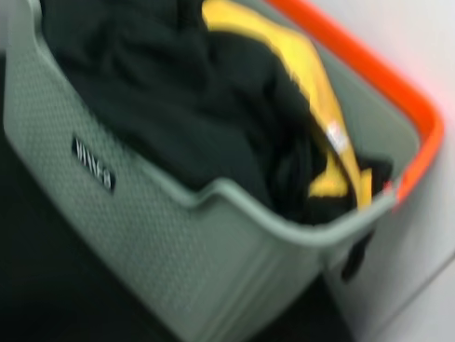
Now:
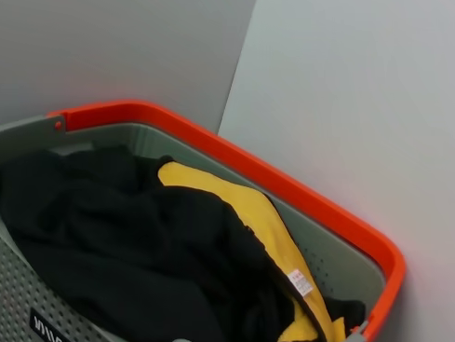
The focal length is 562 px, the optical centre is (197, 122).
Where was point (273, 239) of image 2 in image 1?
[315, 89]
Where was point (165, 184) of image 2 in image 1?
[209, 20]
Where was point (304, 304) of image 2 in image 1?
[338, 156]
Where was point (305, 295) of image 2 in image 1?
[340, 148]
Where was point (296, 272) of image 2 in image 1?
[333, 124]
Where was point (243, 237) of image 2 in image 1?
[289, 88]
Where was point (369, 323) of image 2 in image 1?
[402, 185]
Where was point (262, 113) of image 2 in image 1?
out of view
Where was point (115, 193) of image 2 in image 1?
[161, 26]
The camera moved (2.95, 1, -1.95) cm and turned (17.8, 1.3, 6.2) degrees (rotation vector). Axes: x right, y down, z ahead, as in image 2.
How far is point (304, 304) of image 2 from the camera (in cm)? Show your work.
In image 1: (338, 156)
Lens distortion: small
Corrected for the turn = (338, 156) rotated by (-17.8, -1.3, -6.2) degrees = (346, 323)
Shift in x = 346 - 304 = 42 px
Pixels from centre = 346 - 197 = 149 px
Depth = (focal length * move right - pixels from centre * move ahead) / shift = (562 * 2.95 - 149 * (-1.95)) / 42 = (1657.9 - (-290.55)) / 42 = 1948.45 / 42 = 46.4 cm
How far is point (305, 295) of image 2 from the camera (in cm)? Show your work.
In image 1: (340, 148)
Lens distortion: small
Corrected for the turn = (340, 148) rotated by (-17.8, -1.3, -6.2) degrees = (347, 314)
Shift in x = 347 - 305 = 42 px
Pixels from centre = 347 - 197 = 150 px
Depth = (focal length * move right - pixels from centre * move ahead) / shift = (562 * 2.95 - 150 * (-1.95)) / 42 = (1657.9 - (-292.5)) / 42 = 1950.4 / 42 = 46.4 cm
